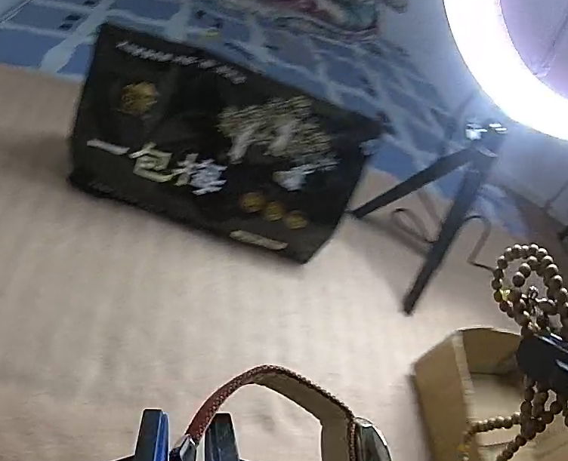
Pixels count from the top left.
Input: I need the actual distance from the surface at column 344, row 354 to the surface at column 53, row 51, not the on-screen one. Use m. Digits only.
Output: 0.546
Input: Verify: the surface at column 288, row 358 has smaller depth from the camera than the surface at column 182, row 374.
Output: Nope
Input: Compare the depth of the surface at column 114, row 438 and the surface at column 344, row 354; which is closer to the camera?
Output: surface at column 114, row 438
